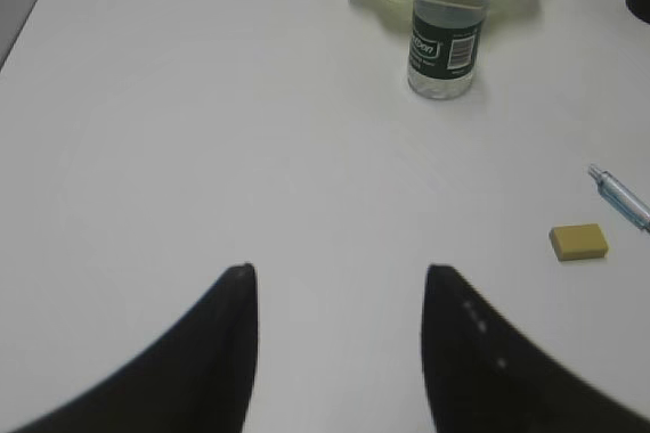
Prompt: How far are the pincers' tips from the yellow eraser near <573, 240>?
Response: 0.314 meters.

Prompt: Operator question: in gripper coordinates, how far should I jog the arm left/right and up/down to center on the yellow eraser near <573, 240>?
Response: Right 0.164 meters, down 0.117 meters.

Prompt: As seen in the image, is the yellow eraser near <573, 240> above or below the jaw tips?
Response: Above.

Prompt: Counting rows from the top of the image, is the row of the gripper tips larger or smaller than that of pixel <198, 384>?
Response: Smaller.

